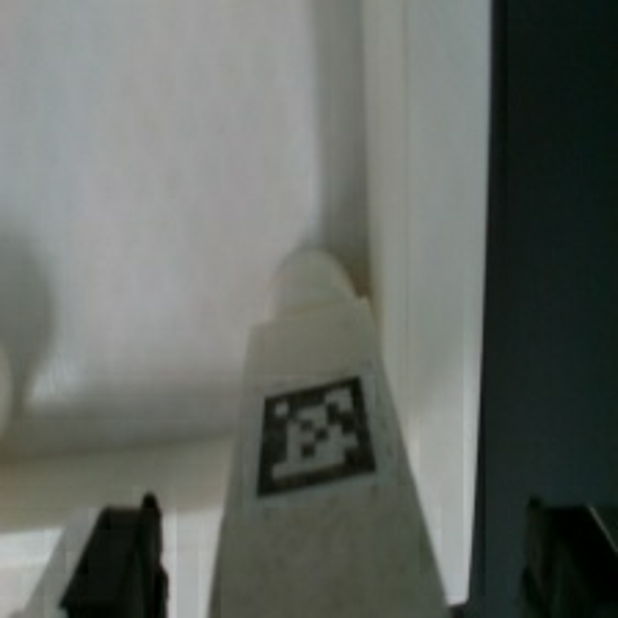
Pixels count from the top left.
- In the actual world, the surface at 169,249 is how far from the surface at 125,357?
- From the surface at 169,249 to the surface at 125,357 it is 25 millimeters.
- How far apart are the surface at 600,186 and the surface at 23,133 in real space, point to point?
- Going straight from the surface at 600,186 to the surface at 23,133 covers 179 millimeters.
- How far into the scene is the surface at 125,357, counting from the camera?
- Relative to the camera, the surface at 125,357 sits at a depth of 140 millimeters.
- Estimate the distance between the camera and the surface at 500,153.
- The distance between the camera and the surface at 500,153 comes out to 139 millimeters.
